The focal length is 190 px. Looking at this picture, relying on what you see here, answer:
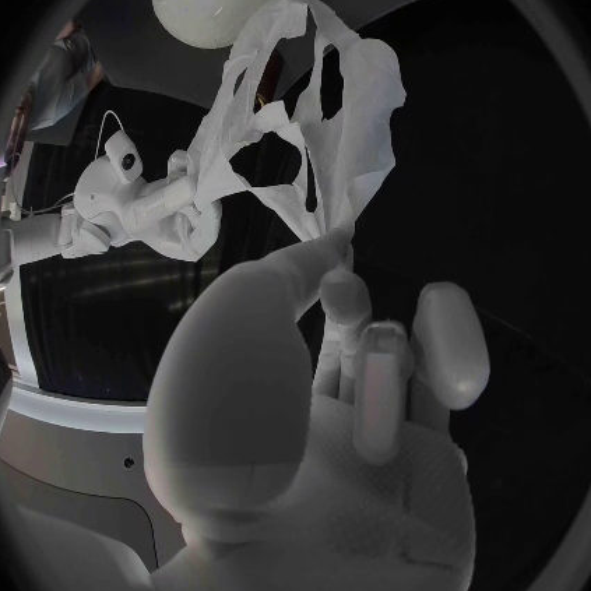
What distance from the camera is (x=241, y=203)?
1160 millimetres

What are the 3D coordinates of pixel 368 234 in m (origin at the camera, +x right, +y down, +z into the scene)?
(0.193, -0.134, 0.477)

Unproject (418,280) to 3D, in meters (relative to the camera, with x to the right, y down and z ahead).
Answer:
(0.264, -0.029, 0.356)

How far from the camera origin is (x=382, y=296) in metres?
0.430

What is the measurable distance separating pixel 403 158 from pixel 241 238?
3.462 feet

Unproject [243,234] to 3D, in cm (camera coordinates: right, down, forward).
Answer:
(-34.9, -33.3, 123.4)

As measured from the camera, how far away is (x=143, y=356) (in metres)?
1.025

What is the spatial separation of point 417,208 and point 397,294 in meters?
0.168

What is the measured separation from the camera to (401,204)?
40.1 centimetres

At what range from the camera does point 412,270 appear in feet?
1.214

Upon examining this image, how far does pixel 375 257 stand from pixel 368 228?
7.2 cm

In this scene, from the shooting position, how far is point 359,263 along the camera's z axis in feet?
1.623

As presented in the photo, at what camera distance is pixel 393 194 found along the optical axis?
41.9cm

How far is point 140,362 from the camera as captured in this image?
40.22 inches

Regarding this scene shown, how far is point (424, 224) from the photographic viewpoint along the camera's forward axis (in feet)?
1.156
